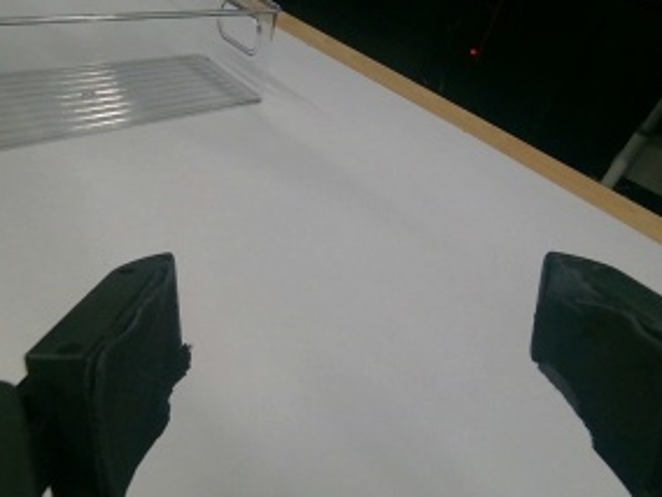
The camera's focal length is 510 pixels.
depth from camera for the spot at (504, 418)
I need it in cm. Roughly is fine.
The depth is 23 cm.
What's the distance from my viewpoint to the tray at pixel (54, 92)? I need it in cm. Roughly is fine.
Close to 34 cm.
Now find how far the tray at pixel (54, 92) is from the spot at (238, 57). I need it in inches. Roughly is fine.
Straight line: 7 in.
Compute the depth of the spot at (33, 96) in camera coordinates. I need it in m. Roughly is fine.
Approximately 0.33 m.
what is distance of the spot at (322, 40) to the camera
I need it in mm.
623 mm from the camera.
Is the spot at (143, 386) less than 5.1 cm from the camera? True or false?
false
